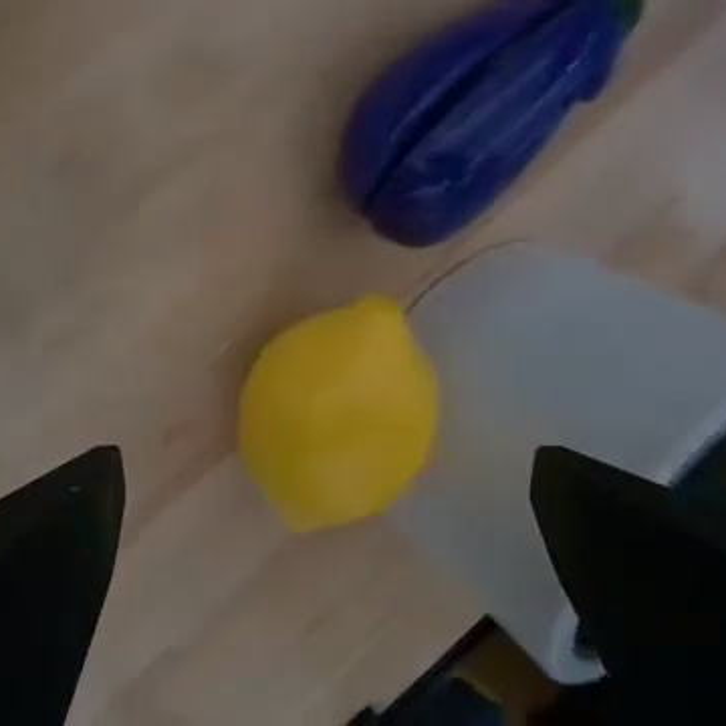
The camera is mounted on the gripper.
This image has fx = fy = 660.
Prompt: Approaching the yellow toy lemon at <337, 424> to sweep it over to the purple eggplant at <462, 109>: come at it from the right or left, in camera terms?
Response: left

Prompt: If the gripper ignored the item closer to the image's bottom edge, which of the purple eggplant at <462, 109> or the yellow toy lemon at <337, 424> would it pick?
Response: the purple eggplant

Prompt: Loading items starting from the right side of the image, is the purple eggplant at <462, 109> loaded after or before the yellow toy lemon at <337, 424>?
Response: before

